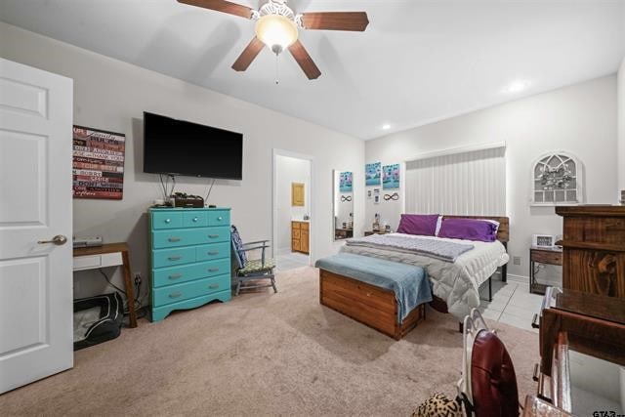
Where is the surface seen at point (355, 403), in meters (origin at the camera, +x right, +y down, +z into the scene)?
(0.26, 1.17, 1.39)

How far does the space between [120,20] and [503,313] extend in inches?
182

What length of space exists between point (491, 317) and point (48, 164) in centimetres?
407

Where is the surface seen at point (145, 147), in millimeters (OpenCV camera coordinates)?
(-1792, -652, 2506)

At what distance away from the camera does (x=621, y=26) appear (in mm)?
2025

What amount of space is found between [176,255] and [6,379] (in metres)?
1.25

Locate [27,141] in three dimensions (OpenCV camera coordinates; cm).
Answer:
(-191, -45, 156)

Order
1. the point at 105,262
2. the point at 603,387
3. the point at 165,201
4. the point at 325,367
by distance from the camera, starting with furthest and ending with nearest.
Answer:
the point at 165,201, the point at 105,262, the point at 325,367, the point at 603,387

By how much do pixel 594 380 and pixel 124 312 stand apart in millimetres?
3273

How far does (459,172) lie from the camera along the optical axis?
13.2 ft

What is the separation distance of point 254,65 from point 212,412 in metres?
3.01

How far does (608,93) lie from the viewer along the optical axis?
2799mm

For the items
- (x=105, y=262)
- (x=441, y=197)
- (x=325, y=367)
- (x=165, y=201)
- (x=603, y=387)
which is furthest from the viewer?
(x=441, y=197)

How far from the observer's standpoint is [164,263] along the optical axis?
93.7 inches

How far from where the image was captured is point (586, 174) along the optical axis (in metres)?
2.96

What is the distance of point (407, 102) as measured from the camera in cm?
350

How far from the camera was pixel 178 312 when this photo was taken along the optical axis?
8.38 ft

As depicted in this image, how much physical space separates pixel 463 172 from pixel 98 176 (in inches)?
198

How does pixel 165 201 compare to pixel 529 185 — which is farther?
pixel 529 185

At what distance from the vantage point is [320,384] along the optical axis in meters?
1.54

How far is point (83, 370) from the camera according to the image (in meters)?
1.67

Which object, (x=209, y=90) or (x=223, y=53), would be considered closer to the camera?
(x=223, y=53)

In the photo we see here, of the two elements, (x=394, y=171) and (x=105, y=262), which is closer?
(x=105, y=262)
